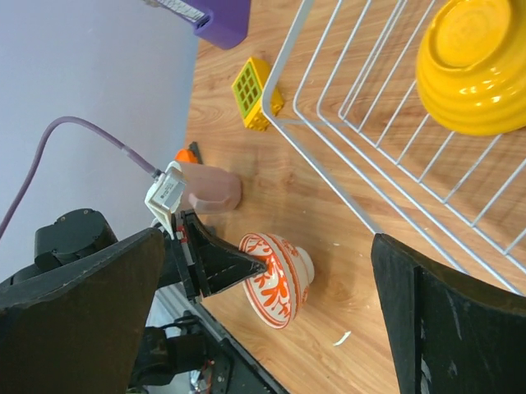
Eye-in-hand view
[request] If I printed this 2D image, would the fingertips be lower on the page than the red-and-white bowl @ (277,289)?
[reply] No.
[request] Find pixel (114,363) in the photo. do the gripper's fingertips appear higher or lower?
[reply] Higher.
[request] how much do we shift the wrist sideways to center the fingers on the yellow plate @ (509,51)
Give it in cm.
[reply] 15.1 centimetres to the right.
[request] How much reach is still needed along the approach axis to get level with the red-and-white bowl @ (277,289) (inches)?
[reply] Around 3.9 inches.
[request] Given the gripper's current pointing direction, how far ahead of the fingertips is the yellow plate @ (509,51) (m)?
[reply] Around 0.130 metres.
